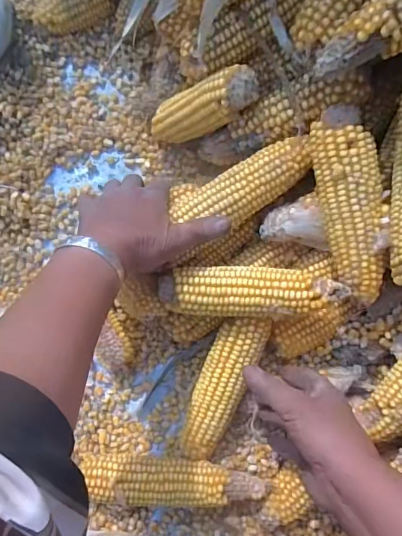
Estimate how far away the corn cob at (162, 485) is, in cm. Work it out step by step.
Edge pixels: (85, 479), (269, 486)
Physical span ≈ 19.2 cm
Span in the image = √((269 − 85)² + (486 − 479)²) = 184 px
Focal length ≈ 430 px
Depth = focal length × physical span ÷ span in the image = 430 × 19.2 ÷ 184 = 44.9 cm
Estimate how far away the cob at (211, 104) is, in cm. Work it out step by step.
Edge pixels: (151, 137), (257, 78)
Physical span ≈ 11.9 cm
Span in the image = √((257 − 151)² + (137 − 78)²) = 121 px
Depth = focal length × physical span ÷ span in the image = 430 × 11.9 ÷ 121 = 42.3 cm
